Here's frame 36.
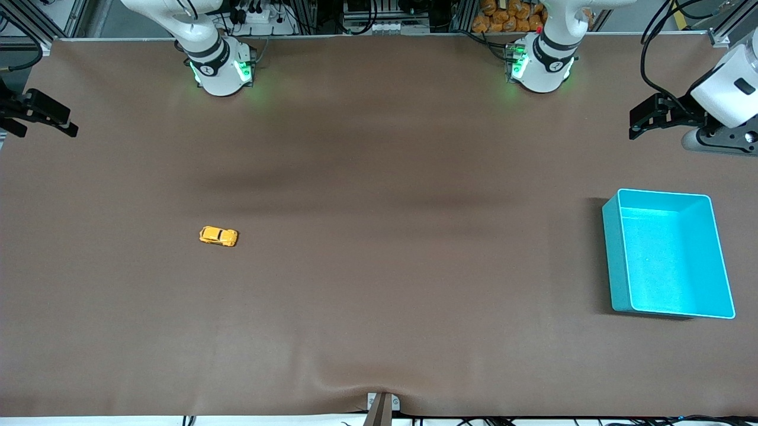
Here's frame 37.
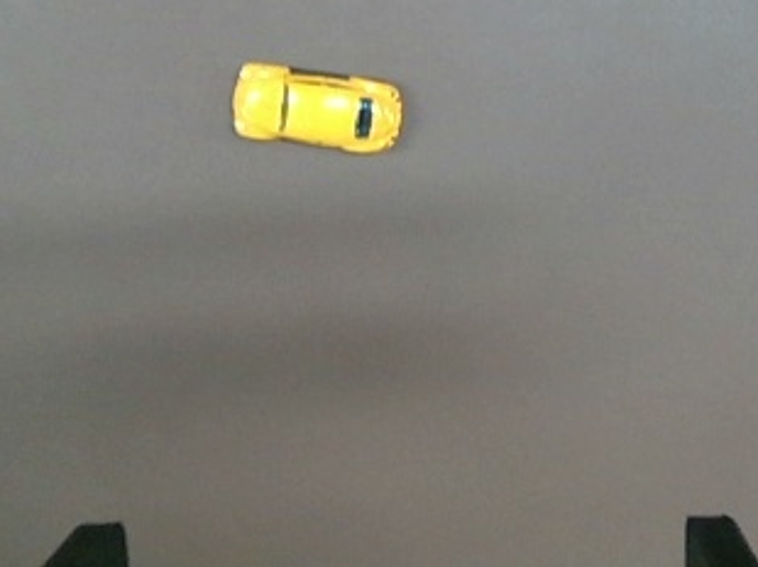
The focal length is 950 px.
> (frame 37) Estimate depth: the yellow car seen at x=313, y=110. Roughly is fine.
0.57 meters
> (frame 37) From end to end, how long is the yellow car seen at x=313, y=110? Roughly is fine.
0.11 meters
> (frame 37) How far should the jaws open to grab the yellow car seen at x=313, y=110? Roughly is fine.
0.04 meters
